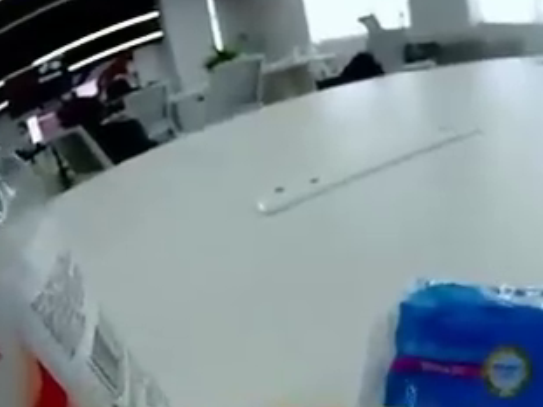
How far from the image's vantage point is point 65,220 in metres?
0.52

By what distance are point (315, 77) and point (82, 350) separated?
2989 millimetres

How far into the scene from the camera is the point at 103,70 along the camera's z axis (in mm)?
5052

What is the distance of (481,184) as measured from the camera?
0.27m

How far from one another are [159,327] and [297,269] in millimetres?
95

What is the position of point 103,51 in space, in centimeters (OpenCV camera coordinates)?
(-270.2, -238.4, 502.3)

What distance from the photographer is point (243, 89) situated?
2.26 meters

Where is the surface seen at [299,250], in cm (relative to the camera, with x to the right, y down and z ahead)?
(1.9, 3.2, 24.8)

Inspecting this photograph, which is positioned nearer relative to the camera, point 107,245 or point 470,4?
point 107,245

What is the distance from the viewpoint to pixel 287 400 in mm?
141

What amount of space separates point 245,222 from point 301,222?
5.4 centimetres

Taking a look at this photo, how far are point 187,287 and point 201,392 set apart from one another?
0.314 feet

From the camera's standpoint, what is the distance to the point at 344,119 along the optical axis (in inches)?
22.14

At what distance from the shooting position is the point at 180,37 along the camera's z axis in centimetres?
503.7

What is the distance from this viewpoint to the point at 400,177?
316mm

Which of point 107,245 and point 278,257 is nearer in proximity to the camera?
point 278,257

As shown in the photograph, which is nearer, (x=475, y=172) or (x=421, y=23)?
(x=475, y=172)

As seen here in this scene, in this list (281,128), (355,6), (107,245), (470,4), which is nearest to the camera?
(107,245)

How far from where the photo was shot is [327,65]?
279.5cm

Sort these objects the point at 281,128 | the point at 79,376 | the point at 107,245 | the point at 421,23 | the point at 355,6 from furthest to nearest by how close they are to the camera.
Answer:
the point at 355,6, the point at 421,23, the point at 281,128, the point at 107,245, the point at 79,376

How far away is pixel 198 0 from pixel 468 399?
19.502ft

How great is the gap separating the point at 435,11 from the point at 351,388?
3.13m

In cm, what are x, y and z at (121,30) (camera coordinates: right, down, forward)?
(-247.0, -272.3, 505.0)
